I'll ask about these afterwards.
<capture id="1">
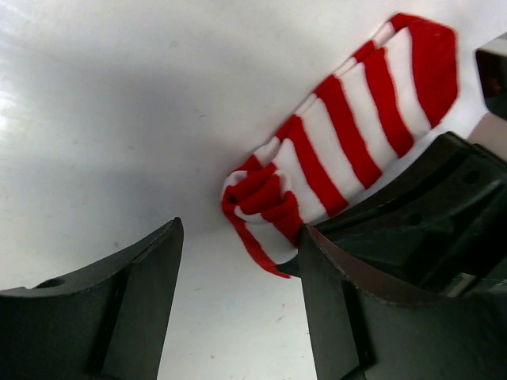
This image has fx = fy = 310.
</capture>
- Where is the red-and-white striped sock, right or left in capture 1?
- right
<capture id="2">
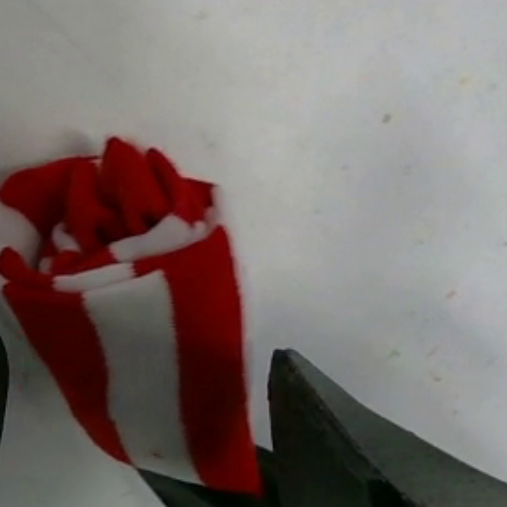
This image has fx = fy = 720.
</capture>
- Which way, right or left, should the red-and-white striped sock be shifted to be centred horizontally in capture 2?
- right
